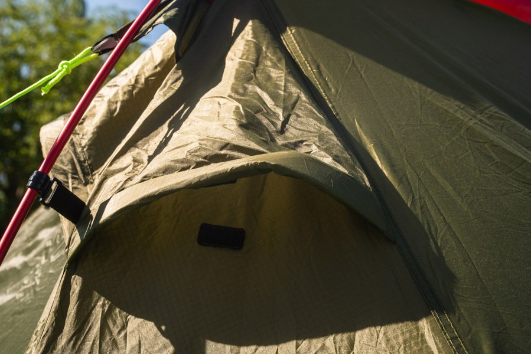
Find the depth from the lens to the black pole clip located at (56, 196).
About 21.6 inches.
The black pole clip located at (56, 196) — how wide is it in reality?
About 0.7 inches.
